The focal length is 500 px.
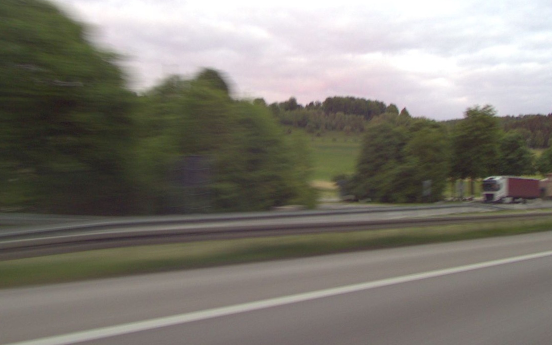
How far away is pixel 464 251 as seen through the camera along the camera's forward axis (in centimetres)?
1313

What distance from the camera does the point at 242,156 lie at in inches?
1444

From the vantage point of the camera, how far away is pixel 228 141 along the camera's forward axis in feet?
117

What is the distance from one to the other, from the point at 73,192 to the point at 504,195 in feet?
212

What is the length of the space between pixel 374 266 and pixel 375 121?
6836 centimetres

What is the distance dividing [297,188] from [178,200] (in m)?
13.3

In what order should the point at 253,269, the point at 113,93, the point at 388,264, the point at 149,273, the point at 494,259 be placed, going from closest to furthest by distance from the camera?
the point at 149,273
the point at 253,269
the point at 388,264
the point at 494,259
the point at 113,93

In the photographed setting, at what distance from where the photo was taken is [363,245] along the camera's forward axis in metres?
13.8

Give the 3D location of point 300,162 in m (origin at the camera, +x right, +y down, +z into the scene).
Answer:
(2.72, -1.11, 57.27)

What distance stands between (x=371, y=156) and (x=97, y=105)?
53209 millimetres

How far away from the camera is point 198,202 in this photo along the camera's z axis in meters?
33.2

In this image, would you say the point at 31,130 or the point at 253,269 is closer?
the point at 253,269

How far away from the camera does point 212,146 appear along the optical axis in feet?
122

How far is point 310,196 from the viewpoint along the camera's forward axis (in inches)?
1844

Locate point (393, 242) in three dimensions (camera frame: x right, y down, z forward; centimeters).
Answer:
(346, 198, 1485)

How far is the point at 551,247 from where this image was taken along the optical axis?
14382 mm

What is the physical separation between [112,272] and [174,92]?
1350 inches

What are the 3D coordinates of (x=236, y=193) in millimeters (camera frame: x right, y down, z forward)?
(-2979, 1474, 37164)

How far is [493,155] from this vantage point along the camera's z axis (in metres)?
79.7

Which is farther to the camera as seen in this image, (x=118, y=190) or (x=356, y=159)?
(x=356, y=159)

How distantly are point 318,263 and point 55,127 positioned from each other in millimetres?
18187

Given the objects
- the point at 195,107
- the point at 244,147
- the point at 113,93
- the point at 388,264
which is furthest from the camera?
the point at 244,147

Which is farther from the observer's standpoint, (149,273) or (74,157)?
(74,157)
